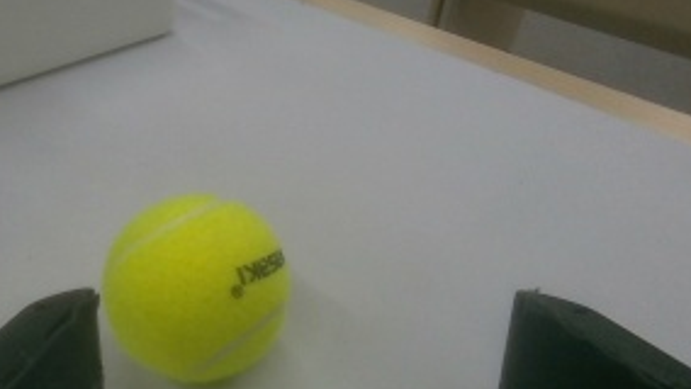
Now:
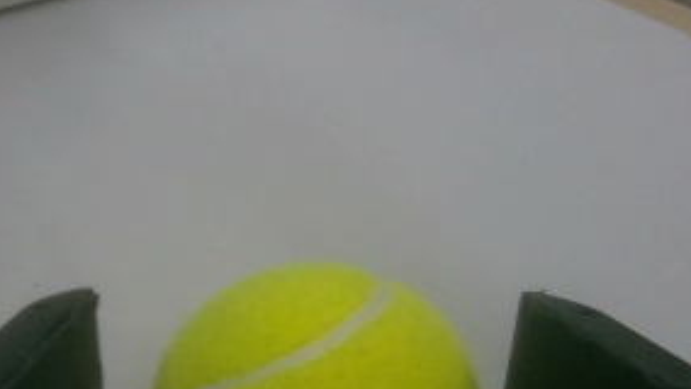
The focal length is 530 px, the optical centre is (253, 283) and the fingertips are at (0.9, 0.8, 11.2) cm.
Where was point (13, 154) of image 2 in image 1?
[6, 183]
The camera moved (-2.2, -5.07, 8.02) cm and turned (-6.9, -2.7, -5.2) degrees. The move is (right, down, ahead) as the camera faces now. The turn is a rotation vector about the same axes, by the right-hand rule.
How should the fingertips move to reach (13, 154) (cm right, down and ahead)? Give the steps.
In image 1: (6, 183)
Lens distortion: small
Corrected for the turn = (6, 183) rotated by (6.9, 2.7, 5.2) degrees = (41, 96)
Parallax in y = 96 - 154 = -58 px
Pixels from centre = 96 - 283 = -187 px
Depth = (focal length · move down - pixels from centre · move ahead) / parallax = (530 · (-5.07) - (-187) · 8.02) / (-58) = (-2687.1 - (-1499.74)) / (-58) = -1187.36 / (-58) = 20.5 cm
Right of the camera = (x - centre x) · depth / focal length = (13 - 253) · 20.5 / 530 = -9.3 cm
Down from the camera = (y - centre y) · depth / focal length = (154 - 283) · 20.5 / 530 = -5.0 cm
From the fingertips = (right, down, depth) - fingertips = (-9.3, -5.0, 20.5) - (0.9, 0.8, 11.2) = (-10.2, -5.8, 9.3) cm
Between the fingers? no
